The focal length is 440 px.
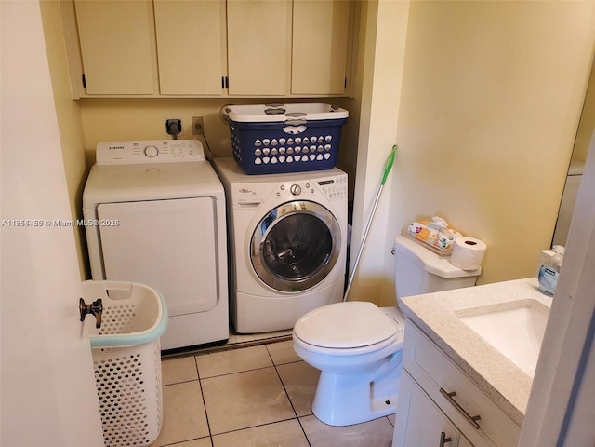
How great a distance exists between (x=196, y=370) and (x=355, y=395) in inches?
32.5

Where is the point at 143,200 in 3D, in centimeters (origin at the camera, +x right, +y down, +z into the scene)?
(-70, -10, 201)

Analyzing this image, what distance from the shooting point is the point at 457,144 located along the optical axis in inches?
73.2

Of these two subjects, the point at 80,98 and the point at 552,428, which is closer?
the point at 552,428

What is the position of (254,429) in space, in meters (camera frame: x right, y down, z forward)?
(-0.18, 0.87, 1.87)

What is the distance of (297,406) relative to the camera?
2.00 m

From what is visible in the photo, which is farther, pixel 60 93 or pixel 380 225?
pixel 380 225

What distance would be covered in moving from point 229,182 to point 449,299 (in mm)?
1272

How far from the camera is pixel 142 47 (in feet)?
7.36

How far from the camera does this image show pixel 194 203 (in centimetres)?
209

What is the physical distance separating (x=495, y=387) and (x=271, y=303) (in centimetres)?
158

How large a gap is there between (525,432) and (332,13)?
2.36 meters

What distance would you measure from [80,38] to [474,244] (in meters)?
2.04

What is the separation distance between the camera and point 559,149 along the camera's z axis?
1406mm

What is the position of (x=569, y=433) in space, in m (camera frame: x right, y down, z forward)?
(0.31, 0.24, 0.50)

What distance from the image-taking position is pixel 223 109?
8.14ft

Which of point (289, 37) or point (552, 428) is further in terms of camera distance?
point (289, 37)

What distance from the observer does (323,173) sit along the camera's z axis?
2.39 metres

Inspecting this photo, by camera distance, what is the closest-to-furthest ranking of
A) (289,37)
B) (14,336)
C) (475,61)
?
(14,336) < (475,61) < (289,37)

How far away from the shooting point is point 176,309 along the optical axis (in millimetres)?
2229

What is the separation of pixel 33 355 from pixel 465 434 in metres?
0.96

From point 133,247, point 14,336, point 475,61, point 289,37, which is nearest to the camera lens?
point 14,336

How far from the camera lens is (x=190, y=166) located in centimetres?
245
